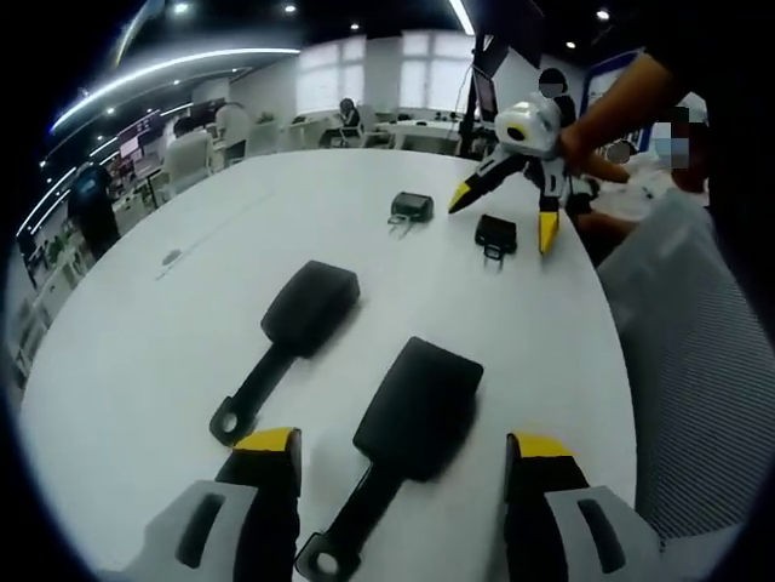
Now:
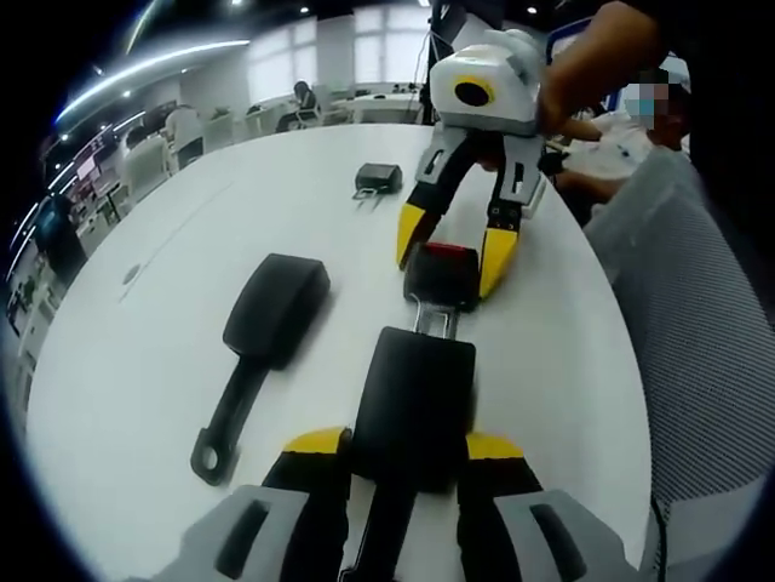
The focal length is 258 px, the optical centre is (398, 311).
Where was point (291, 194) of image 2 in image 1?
[331, 210]
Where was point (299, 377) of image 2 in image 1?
[324, 367]
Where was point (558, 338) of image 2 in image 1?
[556, 364]
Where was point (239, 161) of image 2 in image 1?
[283, 171]
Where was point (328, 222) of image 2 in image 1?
[364, 240]
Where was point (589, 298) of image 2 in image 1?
[591, 332]
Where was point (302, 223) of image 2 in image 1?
[340, 238]
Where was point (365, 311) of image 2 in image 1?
[387, 320]
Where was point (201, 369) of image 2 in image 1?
[234, 348]
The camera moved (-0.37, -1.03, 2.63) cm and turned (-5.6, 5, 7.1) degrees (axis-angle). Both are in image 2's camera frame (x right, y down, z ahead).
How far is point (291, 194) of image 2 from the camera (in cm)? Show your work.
In image 1: (331, 210)
Lens distortion: too large to triangulate
Depth by eye ≈ 28.6 cm
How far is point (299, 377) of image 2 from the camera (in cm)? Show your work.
In image 1: (324, 367)
Lens distortion: small
With the camera's turn undone = (324, 367) rotated by (5.6, -5, -7.1) degrees = (307, 352)
Parallax in y = 352 - 377 = -25 px
Pixels from centre = 352 - 311 = 41 px
Depth = (focal length · move down - pixels from centre · move ahead) / parallax = (258 · (-1.03) - 41 · 2.63) / (-25) = (-265.74 - 107.83) / (-25) = -373.57 / (-25) = 14.9 cm
